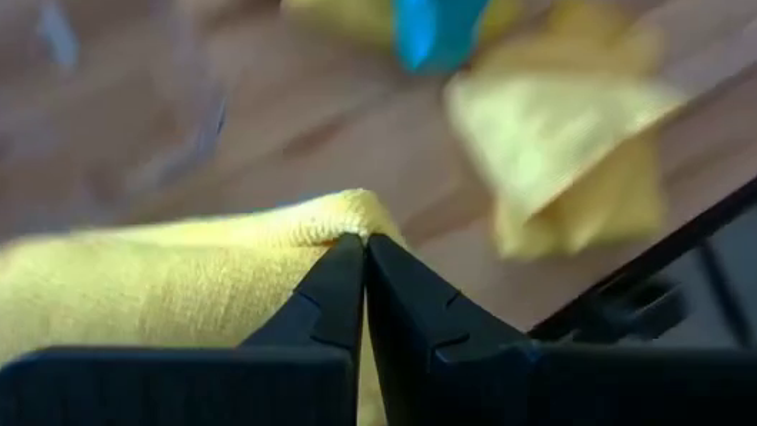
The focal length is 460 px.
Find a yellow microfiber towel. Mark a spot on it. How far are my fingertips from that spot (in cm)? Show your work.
Where the fingertips would meet: pixel (367, 258), depth ≈ 11.0 cm
Yellow microfiber towel: pixel (557, 106), depth ≈ 31.7 cm
Ahead = object depth − fingertip depth = 31.7 − 11.0 = 20.7 cm
Right of the fingertips ≈ 15.0 cm
Down from the fingertips ≈ -6.8 cm
Distance = √(ahead² + right² + down²) = √(20.7² + 15.0² + (-6.8)²) = 26.5 cm
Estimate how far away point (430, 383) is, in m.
0.06
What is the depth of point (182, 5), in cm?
32.6
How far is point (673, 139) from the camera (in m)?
0.41
